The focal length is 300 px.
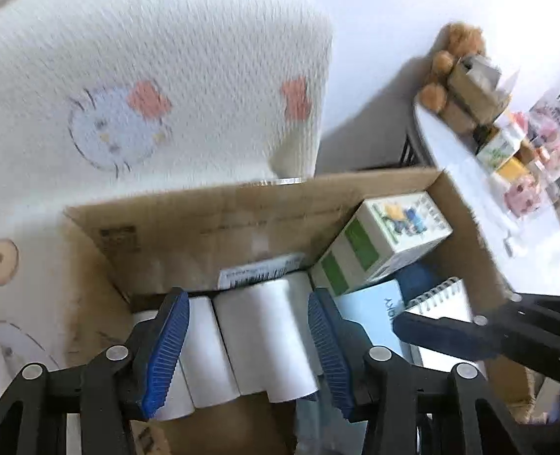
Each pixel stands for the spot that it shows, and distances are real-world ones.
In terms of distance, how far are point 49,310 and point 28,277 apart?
0.047 metres

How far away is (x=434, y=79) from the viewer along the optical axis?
56.1 centimetres

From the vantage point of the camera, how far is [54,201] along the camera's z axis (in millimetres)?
290

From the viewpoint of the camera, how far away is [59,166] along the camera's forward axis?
25.6 centimetres

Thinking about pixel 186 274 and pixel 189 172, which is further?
pixel 189 172

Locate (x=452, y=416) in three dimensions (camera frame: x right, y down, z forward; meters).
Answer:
(0.048, 0.051, 0.061)

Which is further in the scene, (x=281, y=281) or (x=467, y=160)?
(x=467, y=160)

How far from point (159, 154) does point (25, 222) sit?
0.636 feet

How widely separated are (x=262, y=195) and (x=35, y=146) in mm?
236

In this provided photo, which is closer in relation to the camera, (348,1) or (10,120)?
(10,120)

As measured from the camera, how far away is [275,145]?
1.280 feet

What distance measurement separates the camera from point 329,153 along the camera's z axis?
0.794 m

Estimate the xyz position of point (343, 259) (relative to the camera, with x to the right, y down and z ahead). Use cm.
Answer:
(5.3, 2.7, 24.6)

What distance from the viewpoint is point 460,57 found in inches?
20.08

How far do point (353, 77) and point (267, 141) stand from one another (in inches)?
12.54

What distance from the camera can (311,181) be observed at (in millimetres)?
186

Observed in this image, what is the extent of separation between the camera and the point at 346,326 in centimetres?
9.6
